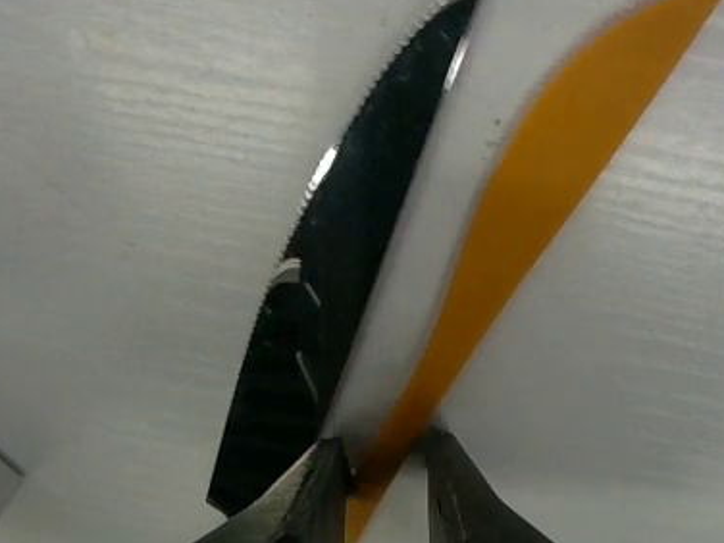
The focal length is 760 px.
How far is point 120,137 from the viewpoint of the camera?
12.8cm

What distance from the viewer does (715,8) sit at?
0.355 ft

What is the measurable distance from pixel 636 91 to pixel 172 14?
0.227 feet

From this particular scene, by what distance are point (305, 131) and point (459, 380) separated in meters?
0.05

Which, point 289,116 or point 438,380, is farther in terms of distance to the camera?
point 438,380

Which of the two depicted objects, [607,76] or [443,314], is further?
[443,314]

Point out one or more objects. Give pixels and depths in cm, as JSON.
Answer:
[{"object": "orange knife", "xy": [565, 153], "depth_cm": 11.9}, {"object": "black serrated knife", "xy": [343, 249], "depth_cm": 13.1}]

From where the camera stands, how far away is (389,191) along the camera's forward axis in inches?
4.94

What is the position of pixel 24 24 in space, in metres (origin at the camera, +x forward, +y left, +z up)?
(0.121, 0.050, 0.037)

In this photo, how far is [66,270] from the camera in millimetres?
142

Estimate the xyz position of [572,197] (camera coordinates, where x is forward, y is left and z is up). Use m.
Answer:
(0.122, -0.034, 0.012)

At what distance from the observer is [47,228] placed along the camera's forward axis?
0.452 feet

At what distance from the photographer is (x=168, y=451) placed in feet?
0.53

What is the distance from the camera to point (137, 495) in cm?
16.9

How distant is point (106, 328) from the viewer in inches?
5.79

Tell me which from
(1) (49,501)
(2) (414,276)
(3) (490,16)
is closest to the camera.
(3) (490,16)

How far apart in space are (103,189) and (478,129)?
63 mm

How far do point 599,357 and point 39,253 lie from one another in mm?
103
